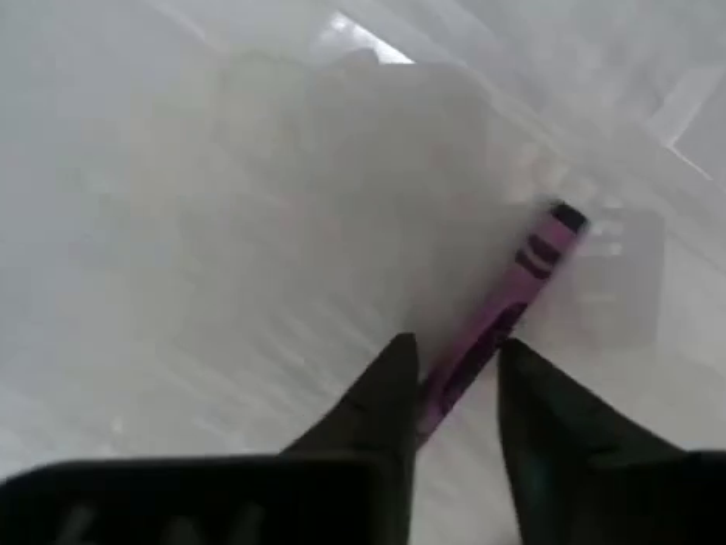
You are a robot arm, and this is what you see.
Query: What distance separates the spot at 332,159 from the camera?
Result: Around 8.2 cm
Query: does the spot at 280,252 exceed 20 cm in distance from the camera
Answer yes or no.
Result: No
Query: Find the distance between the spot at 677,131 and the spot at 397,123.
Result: Around 4.4 cm
